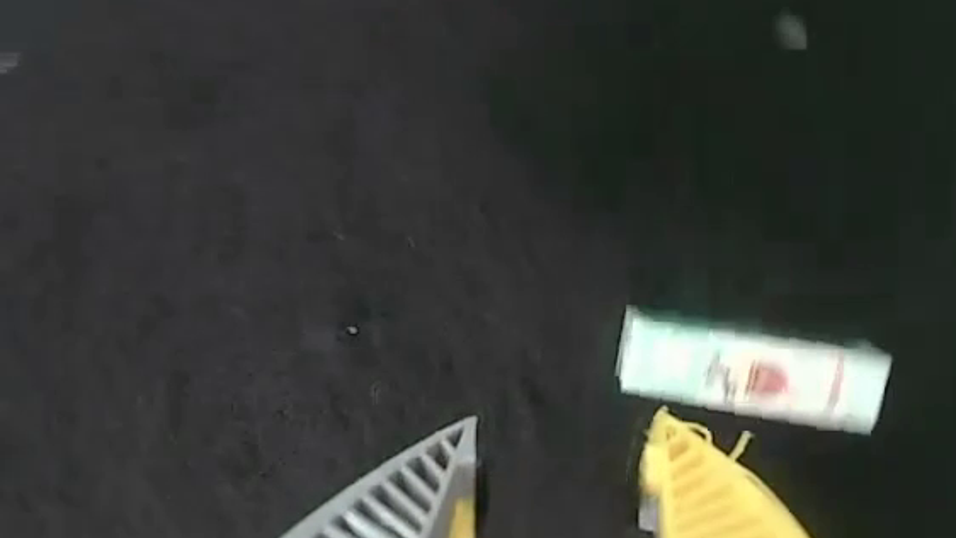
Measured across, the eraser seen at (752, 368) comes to 0.021 m.
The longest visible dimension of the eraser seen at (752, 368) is 0.069 m.
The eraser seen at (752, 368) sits 0.200 m from the camera.
